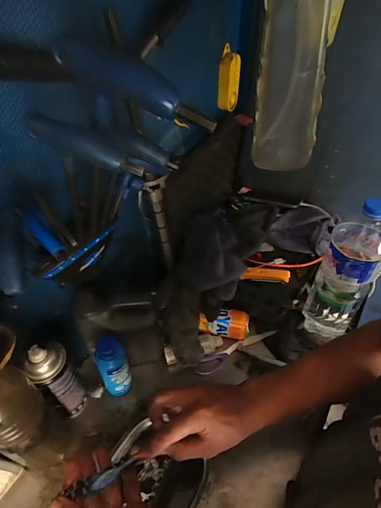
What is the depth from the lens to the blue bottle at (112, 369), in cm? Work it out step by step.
Opposite edges: (101, 336), (124, 395)
True size across the line of sight ≈ 10.8 cm
Size in pixels = sqrt((124 - 101)^2 + (395 - 336)^2) = 63 px
Focal length ≈ 300 px
Depth = focal length * true size / size in pixels = 300 * 10.8 / 63 = 51.4 cm
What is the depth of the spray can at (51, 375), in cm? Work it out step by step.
Opposite edges: (35, 344), (72, 418)
True size across the line of sight ≈ 13.1 cm
Size in pixels = sqrt((72 - 35)^2 + (418 - 344)^2) = 83 px
Depth = focal length * true size / size in pixels = 300 * 13.1 / 83 = 47.3 cm
